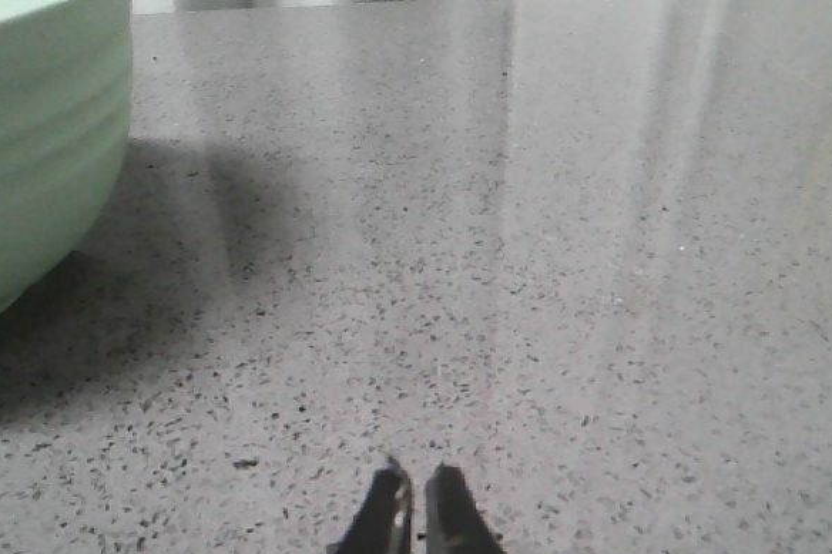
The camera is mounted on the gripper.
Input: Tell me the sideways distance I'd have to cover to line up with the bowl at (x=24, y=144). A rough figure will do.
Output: left by 9 centimeters
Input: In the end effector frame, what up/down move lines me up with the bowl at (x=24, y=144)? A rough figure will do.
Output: up by 5 centimeters
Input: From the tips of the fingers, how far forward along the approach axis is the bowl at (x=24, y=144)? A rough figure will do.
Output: approximately 8 centimeters
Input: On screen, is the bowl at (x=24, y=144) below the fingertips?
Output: no
